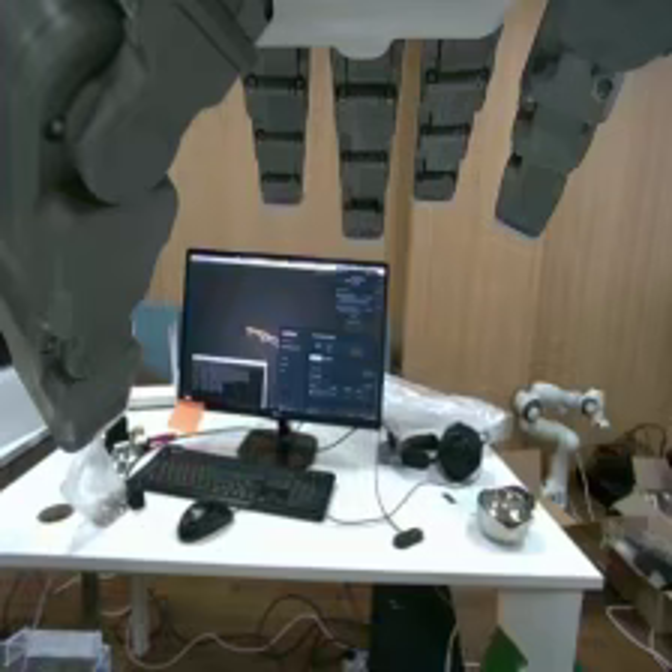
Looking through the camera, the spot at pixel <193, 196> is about 2698 millimeters away.
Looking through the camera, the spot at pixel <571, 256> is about 2817 millimeters away.
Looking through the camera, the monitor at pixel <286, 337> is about 1090 millimeters away.
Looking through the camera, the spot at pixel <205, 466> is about 991 millimeters away.
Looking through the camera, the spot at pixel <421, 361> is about 2629 millimeters away.
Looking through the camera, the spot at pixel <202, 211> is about 2710 millimeters away.
